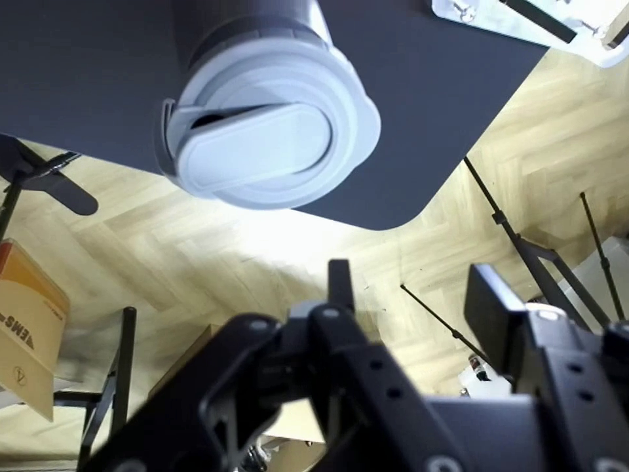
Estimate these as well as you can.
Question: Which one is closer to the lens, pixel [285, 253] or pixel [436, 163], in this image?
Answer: Pixel [436, 163].

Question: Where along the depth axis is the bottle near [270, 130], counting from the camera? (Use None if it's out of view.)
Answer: 21.2 cm.

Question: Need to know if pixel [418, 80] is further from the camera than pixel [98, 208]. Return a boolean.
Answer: False

